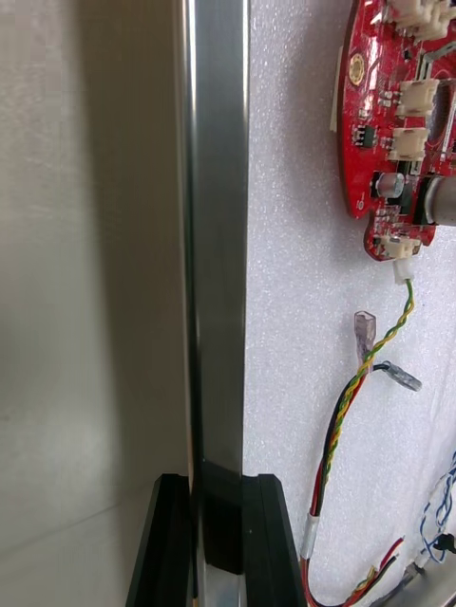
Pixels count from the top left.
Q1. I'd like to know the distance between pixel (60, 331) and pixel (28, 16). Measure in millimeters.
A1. 69mm

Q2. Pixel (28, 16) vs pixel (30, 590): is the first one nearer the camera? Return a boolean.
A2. true

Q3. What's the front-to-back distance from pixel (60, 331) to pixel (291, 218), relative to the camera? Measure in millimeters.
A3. 40mm

